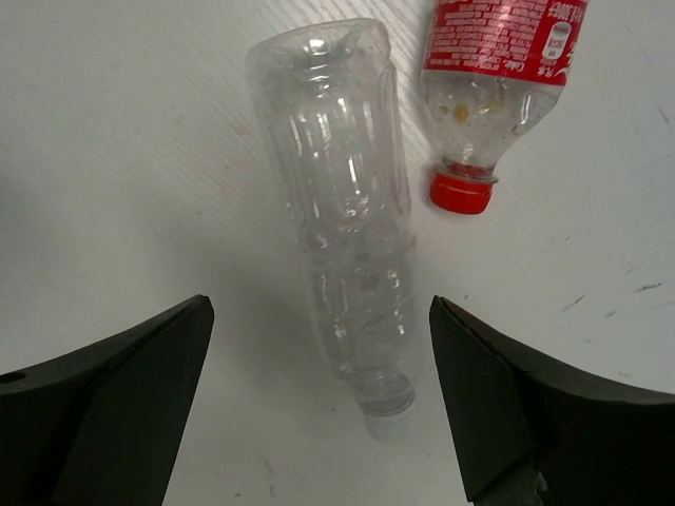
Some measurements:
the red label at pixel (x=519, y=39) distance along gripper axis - 8.3cm
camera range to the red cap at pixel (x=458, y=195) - 19.9cm
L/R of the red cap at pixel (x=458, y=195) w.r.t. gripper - Right
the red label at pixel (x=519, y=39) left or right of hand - Right
